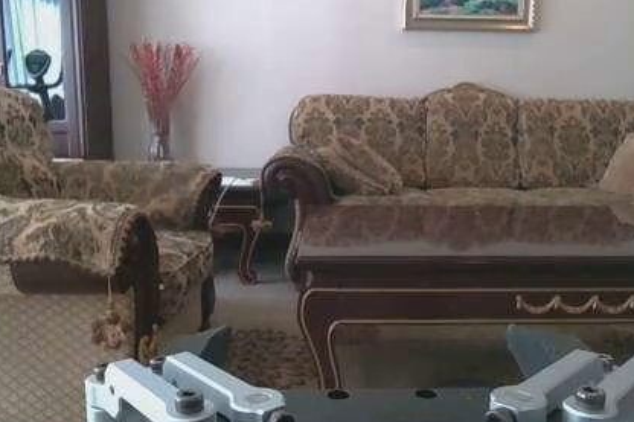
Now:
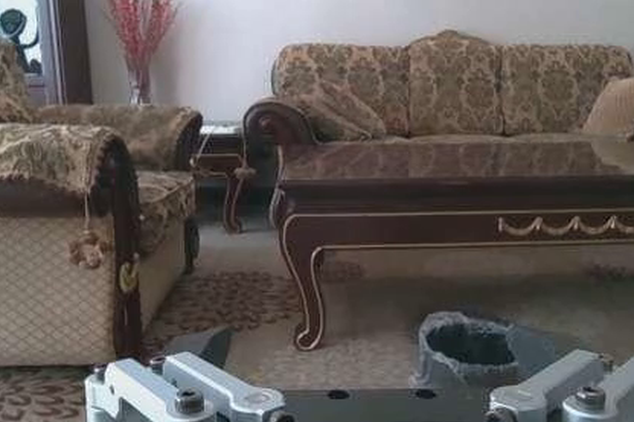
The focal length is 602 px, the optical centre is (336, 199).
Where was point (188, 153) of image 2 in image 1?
[206, 209]
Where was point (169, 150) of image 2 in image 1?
[189, 211]
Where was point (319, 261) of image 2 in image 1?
[336, 334]
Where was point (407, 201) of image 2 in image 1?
[425, 278]
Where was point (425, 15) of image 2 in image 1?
[443, 67]
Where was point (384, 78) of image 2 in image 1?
[401, 130]
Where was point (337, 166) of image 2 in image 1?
[355, 237]
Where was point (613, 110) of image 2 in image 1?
[630, 167]
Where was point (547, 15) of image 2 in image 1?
[564, 69]
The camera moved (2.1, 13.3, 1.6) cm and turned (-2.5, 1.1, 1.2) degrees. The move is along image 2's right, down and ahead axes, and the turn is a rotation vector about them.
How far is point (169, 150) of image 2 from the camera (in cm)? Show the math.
Match in image 1: (189, 211)
Lens distortion: small
With the camera's turn undone = (189, 211) rotated by (2.5, -1.1, -1.2) degrees = (177, 188)
Disparity in y = 188 - 150 = 38 px
Pixels from centre = 188 - 199 = -11 px
Depth = (focal length * move down - pixels from centre * move ahead) / disparity = (602 * 13.3 - (-11) * 1.6) / 38 = (8006.6 - (-17.6)) / 38 = 8024.2 / 38 = 211.2 cm
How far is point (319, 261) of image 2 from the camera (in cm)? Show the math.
Match in image 1: (336, 334)
Lens distortion: small
With the camera's turn undone = (336, 334) rotated by (2.5, -1.1, -1.2) degrees = (327, 307)
Disparity in y = 307 - 261 = 46 px
Pixels from centre = 307 - 199 = 108 px
Depth = (focal length * move down - pixels from centre * move ahead) / disparity = (602 * 13.3 - 108 * 1.6) / 46 = (8006.6 - 172.8) / 46 = 7833.8 / 46 = 170.3 cm
